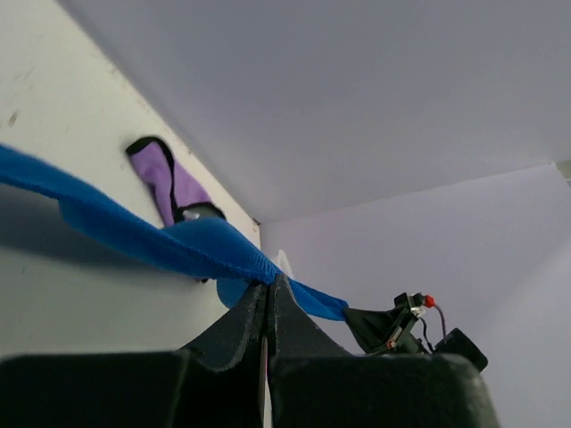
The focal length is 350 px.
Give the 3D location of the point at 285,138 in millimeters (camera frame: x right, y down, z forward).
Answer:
(-12, -176, 781)

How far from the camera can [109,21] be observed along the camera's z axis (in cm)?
49.4

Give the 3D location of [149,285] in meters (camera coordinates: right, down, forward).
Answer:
(-0.211, 0.103, 0.515)

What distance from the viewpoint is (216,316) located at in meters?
0.705

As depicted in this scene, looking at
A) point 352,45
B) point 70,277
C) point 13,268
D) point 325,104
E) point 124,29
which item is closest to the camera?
point 13,268

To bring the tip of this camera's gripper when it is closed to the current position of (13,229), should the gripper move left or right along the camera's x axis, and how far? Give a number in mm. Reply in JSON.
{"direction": "left", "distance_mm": 257}

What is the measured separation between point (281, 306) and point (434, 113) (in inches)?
30.72

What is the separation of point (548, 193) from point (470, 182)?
0.206 metres

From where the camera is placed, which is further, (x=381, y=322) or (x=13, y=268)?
(x=381, y=322)

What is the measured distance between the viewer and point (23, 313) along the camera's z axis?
1.060 feet

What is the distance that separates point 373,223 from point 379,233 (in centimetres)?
3.8

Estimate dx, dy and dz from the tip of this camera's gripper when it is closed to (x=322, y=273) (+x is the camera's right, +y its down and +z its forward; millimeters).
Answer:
(105, 151, 934)

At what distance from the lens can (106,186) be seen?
1.536ft

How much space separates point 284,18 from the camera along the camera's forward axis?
1.707 ft

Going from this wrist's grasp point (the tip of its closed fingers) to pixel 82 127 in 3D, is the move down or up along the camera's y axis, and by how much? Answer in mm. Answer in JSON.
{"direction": "up", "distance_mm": 140}

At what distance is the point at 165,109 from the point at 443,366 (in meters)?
0.703

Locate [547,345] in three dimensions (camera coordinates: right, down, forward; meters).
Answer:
(0.634, 0.318, 0.851)

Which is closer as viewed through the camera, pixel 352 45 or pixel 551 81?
pixel 352 45

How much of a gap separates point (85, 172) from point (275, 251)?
76.2 centimetres

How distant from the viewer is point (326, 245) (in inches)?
43.74

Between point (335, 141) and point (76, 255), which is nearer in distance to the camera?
point (76, 255)

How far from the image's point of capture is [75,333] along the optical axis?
1.224 feet

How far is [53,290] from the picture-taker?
358 millimetres

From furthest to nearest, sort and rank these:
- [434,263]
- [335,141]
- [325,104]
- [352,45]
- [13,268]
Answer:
[434,263] > [335,141] > [325,104] > [352,45] > [13,268]

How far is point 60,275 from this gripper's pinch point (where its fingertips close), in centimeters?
32.8

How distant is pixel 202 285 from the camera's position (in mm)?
676

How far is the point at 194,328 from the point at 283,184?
0.471m
